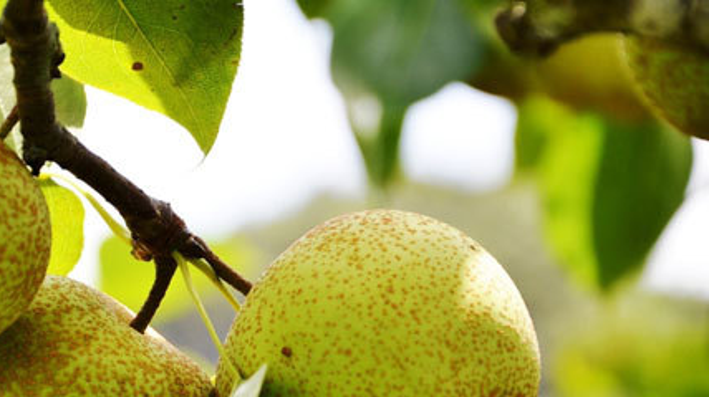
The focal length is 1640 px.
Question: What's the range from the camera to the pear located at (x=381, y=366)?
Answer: It's about 37.2 centimeters away.

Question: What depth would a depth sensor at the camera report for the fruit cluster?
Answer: I'd estimate 39.9 centimeters.

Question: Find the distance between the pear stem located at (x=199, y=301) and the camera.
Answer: 42.9 centimeters.

